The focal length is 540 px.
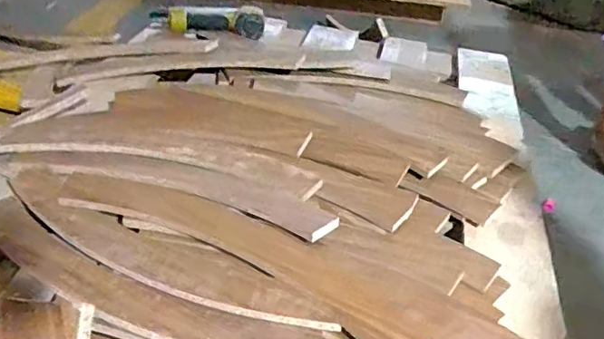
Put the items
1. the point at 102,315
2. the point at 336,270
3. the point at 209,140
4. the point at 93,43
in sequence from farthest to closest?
the point at 93,43, the point at 209,140, the point at 336,270, the point at 102,315

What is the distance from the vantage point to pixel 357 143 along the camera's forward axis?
0.802 metres

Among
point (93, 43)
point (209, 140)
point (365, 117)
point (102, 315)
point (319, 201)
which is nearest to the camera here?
point (102, 315)

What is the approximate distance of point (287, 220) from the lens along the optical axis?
0.631 m

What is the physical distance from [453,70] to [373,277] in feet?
2.465

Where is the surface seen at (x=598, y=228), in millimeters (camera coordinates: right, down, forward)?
(556, 112, 1014)

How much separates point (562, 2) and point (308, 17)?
3.032ft

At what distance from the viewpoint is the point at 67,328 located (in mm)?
273

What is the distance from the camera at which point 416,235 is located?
2.206ft

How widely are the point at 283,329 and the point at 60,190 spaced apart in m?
0.330

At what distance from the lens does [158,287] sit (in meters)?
0.548

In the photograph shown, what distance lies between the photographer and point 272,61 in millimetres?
1155

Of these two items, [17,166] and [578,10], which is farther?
[578,10]

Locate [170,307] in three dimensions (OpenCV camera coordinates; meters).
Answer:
(-0.129, 0.135, 0.534)

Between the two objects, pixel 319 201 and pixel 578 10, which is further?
pixel 578 10

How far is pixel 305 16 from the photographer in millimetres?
1694

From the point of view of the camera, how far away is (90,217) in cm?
61.4

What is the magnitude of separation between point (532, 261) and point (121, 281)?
495 mm

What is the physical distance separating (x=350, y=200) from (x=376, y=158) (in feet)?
0.355

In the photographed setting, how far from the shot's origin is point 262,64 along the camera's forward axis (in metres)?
1.133

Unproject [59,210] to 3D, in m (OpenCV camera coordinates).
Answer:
(-0.272, 0.046, 0.616)

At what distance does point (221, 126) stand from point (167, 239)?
0.267 metres

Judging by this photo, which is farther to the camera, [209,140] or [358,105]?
[358,105]
